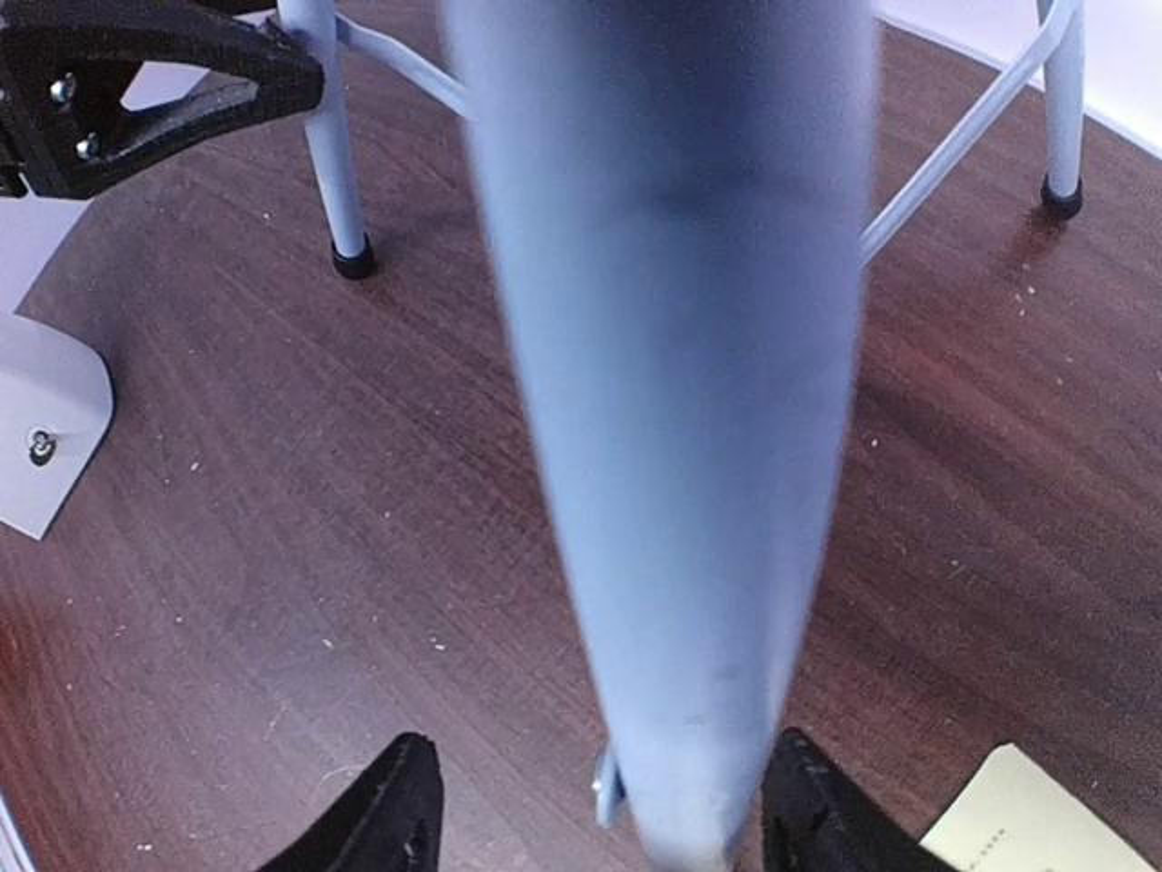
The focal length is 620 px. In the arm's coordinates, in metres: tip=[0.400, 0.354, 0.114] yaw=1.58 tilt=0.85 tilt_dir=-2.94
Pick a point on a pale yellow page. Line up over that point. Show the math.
Pale yellow page: pixel (1014, 822)
Spot straight below the gripper: (664, 725)
Offset right in the image: about 0.116 m
Offset up in the image: about -0.049 m
Image right, in the arm's axes = (cos(yaw), sin(yaw)) = (cos(1.58), sin(1.58)) = (-0.009, 1.000)
Image up, in the arm's axes = (-sin(yaw), cos(yaw)) = (-1.000, -0.009)
Move = offset right * image right + offset up * image up = 0.116 * (-0.009, 1.000) + (-0.049) * (-1.000, -0.009) = (0.048, 0.116) m
Target = tip + move = (0.400, 0.354) + (0.048, 0.116) = (0.448, 0.470) m
Distance to move = sqrt(0.048^2 + 0.116^2) = 0.126 m
Lined up before the move (within 0.02 m)? 0.126 >= 0.02, so no
